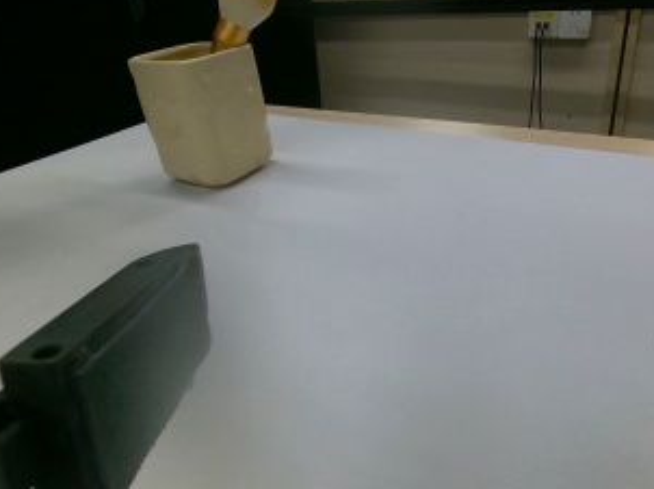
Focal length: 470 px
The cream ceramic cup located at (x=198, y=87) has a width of ninety-five millimetres.
